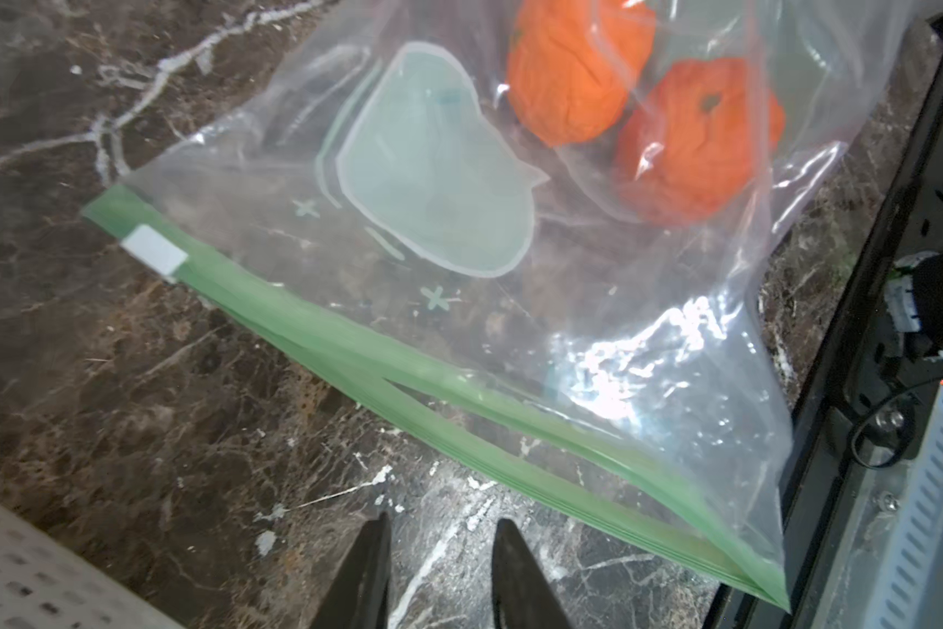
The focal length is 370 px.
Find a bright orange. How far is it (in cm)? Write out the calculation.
Pixel: (569, 86)
Edge pixels: (507, 73), (639, 73)
Size in the image = 639 - 507 = 132 px
True size ≈ 6.5 cm
Distance from the camera = focal length · true size / size in the image = 370 · 6.5 / 132 = 18.2 cm
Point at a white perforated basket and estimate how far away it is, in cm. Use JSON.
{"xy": [9, 597], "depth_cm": 10.9}
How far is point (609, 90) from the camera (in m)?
0.181
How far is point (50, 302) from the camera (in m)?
0.159
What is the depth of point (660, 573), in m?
0.204
